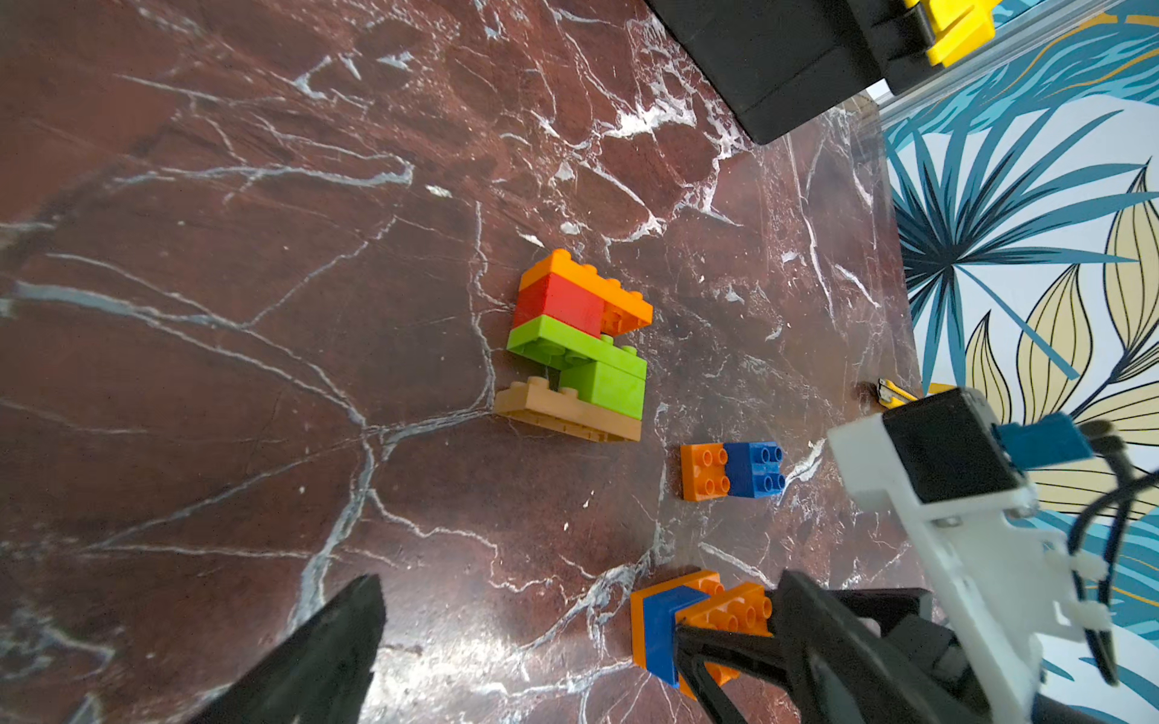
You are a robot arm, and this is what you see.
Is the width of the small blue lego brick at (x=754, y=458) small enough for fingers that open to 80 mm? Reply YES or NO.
YES
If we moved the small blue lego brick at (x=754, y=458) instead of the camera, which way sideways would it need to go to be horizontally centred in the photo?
left
